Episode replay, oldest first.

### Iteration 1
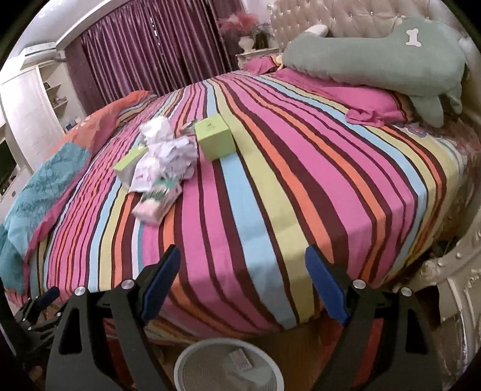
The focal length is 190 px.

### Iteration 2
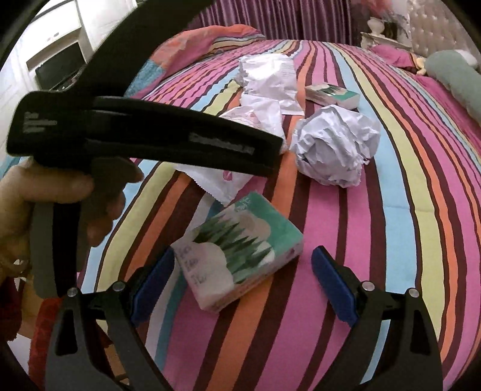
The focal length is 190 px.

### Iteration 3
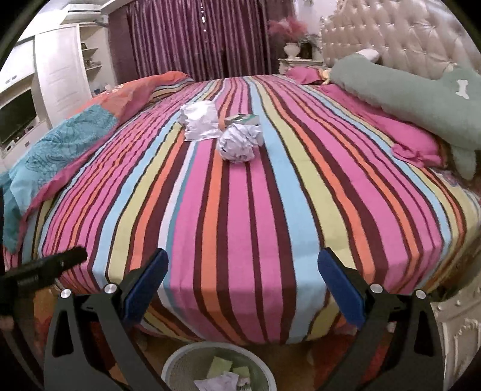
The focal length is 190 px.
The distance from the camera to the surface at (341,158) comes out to 29.2 centimetres.
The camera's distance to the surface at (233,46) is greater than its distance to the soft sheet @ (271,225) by 181.2 centimetres.
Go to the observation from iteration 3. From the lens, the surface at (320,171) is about 27.0 centimetres away.
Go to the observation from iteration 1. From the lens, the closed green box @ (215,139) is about 29.4 centimetres away.
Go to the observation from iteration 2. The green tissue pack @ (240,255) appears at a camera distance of 10.0 centimetres.
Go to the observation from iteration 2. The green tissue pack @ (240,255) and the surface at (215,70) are 53.9 centimetres apart.
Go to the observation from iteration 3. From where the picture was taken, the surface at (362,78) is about 44.5 centimetres away.
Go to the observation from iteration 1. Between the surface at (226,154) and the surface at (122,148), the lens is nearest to the surface at (226,154).
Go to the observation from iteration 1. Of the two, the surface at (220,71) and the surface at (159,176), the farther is the surface at (220,71).
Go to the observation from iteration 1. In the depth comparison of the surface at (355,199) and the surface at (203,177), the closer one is the surface at (355,199).
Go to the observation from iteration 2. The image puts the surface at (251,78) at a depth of 22.1 centimetres.
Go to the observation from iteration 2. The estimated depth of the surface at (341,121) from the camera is 10.9 centimetres.
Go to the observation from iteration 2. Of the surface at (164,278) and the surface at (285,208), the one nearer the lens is the surface at (164,278).
